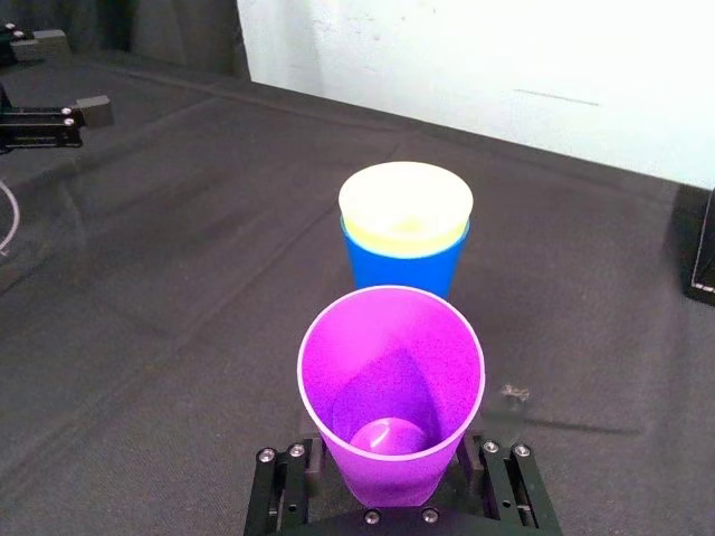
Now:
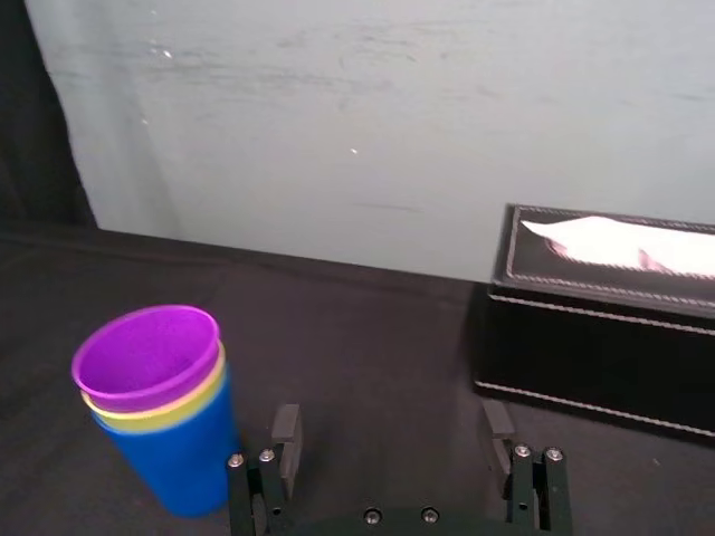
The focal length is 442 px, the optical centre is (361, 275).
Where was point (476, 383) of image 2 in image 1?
[692, 285]
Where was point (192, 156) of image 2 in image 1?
[349, 21]
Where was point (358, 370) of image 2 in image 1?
[549, 250]
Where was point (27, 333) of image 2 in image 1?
[220, 170]
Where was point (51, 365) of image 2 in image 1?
[247, 201]
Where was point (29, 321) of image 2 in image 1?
[220, 160]
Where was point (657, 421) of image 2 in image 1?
out of view
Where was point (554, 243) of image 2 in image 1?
out of view
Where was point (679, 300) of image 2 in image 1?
out of view
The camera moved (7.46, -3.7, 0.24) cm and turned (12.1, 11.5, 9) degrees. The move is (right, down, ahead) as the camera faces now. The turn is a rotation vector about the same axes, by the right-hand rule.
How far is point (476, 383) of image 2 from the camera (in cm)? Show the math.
In image 1: (692, 285)
Lens distortion: small
Corrected for the turn = (692, 285) rotated by (-12.1, -11.5, -9) degrees = (579, 333)
Shift in x = 579 - 476 = 103 px
Pixels from centre = 579 - 361 = 218 px
Depth = (focal length * move right - pixels from centre * move ahead) / shift = (442 * 7.46 - 218 * 0.24) / 103 = (3297.32 - 52.32) / 103 = 3245 / 103 = 31.5 cm
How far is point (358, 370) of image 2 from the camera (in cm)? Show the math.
In image 1: (549, 250)
Lens distortion: small
Corrected for the turn = (549, 250) rotated by (-12.1, -11.5, -9) degrees = (453, 322)
Shift in x = 453 - 358 = 95 px
Pixels from centre = 453 - 361 = 92 px
Depth = (focal length * move right - pixels from centre * move ahead) / shift = (442 * 7.46 - 92 * 0.24) / 95 = (3297.32 - 22.08) / 95 = 3275.24 / 95 = 34.5 cm
